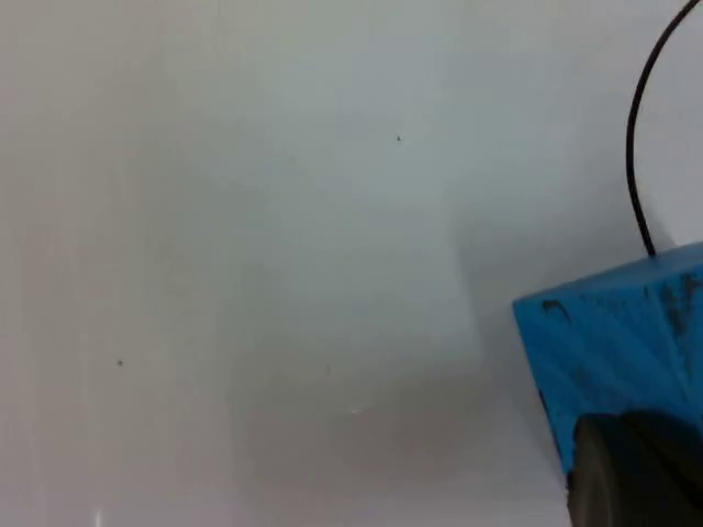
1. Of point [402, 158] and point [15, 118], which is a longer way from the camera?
point [402, 158]
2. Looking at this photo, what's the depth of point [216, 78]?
around 6.1 inches
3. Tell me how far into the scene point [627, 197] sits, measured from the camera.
around 7.3 inches
